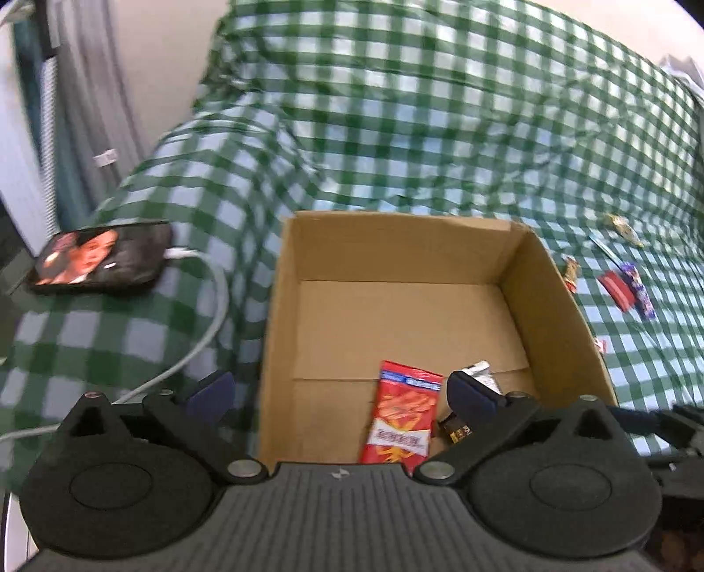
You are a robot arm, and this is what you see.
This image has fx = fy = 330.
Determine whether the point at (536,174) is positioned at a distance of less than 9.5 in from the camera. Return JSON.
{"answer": false}

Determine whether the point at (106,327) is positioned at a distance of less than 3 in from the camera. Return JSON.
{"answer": false}

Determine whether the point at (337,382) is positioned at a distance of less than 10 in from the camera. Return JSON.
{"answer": false}

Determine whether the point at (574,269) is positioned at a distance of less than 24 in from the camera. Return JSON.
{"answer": true}

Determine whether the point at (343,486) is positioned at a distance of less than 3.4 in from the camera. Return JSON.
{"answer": true}

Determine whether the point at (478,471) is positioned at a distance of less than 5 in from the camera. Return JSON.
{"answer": true}

